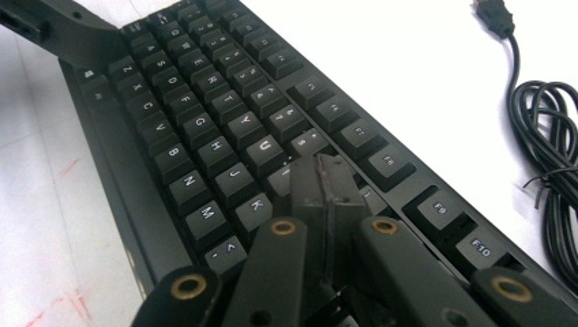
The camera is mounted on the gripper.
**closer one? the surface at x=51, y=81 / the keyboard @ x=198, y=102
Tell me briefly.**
The keyboard @ x=198, y=102.

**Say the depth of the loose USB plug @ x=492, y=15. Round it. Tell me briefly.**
8 inches.

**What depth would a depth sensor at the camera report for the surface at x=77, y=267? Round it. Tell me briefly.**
Approximately 5 inches.

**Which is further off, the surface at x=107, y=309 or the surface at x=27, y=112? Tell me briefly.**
The surface at x=27, y=112, it's more distant.

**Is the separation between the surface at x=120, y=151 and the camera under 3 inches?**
No.

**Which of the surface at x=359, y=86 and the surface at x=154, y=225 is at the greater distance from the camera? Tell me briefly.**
Farther: the surface at x=359, y=86

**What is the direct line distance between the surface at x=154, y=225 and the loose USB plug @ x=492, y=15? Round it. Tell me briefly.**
Somewhere around 10 inches.

